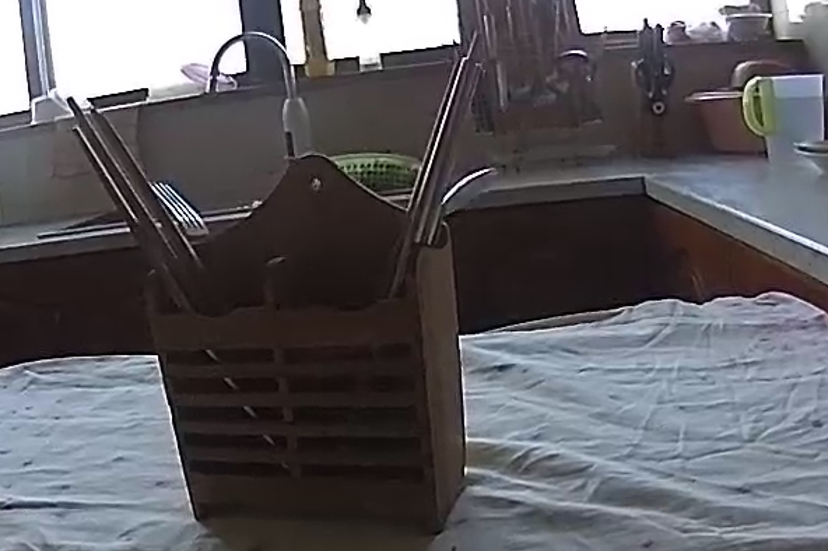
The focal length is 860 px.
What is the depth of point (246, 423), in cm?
41.7
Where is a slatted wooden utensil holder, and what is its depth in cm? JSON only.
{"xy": [312, 400], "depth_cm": 39.8}
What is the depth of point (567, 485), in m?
0.409
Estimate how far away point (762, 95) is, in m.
1.257
